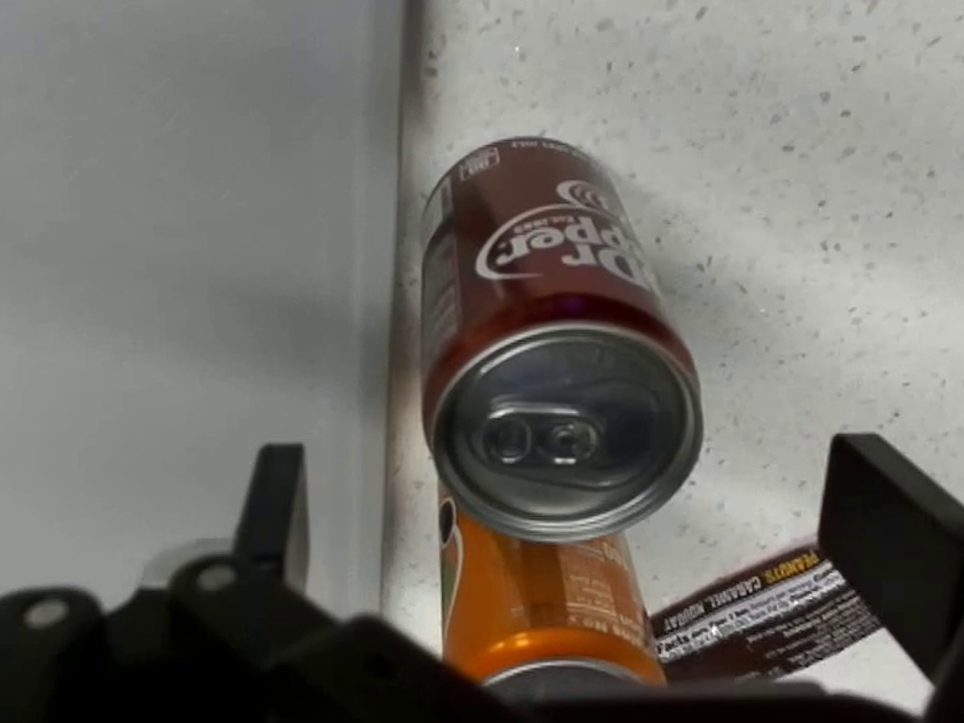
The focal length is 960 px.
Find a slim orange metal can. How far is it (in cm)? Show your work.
Location: (542, 606)
Opposite edges: (441, 596), (639, 590)
Apparent size = √((639 - 441)² + (596 - 590)²) = 198 px
Actual size ≈ 5.3 cm
Depth = focal length × actual size / apparent size = 960 × 5.3 / 198 = 25.7 cm
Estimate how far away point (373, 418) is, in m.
0.301
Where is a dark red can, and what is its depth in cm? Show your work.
Location: (561, 377)
Opposite edges: (422, 343), (678, 336)
Apparent size = √((678 - 422)² + (343 - 336)²) = 256 px
Actual size ≈ 5.1 cm
Depth = focal length × actual size / apparent size = 960 × 5.1 / 256 = 19.1 cm
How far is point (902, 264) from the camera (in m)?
0.282
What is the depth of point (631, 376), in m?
0.180
